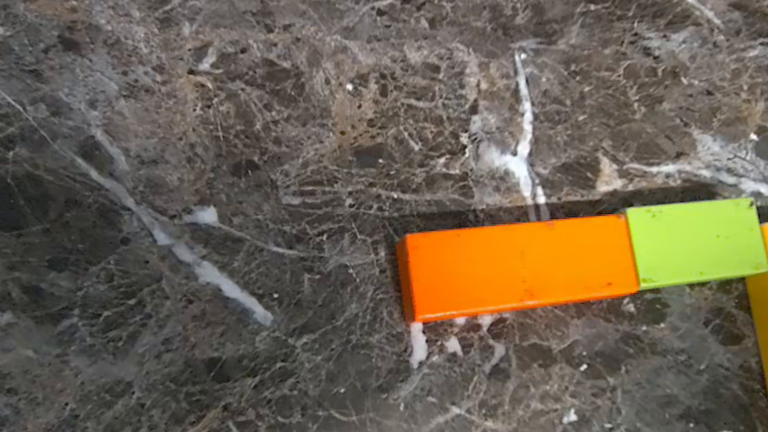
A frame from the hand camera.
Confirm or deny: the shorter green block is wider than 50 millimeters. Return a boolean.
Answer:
false
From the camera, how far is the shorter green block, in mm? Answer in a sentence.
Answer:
In camera coordinates, the shorter green block has a depth of 224 millimeters.
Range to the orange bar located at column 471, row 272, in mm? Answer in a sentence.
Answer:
The camera sees the orange bar located at column 471, row 272 at a depth of 202 millimeters.
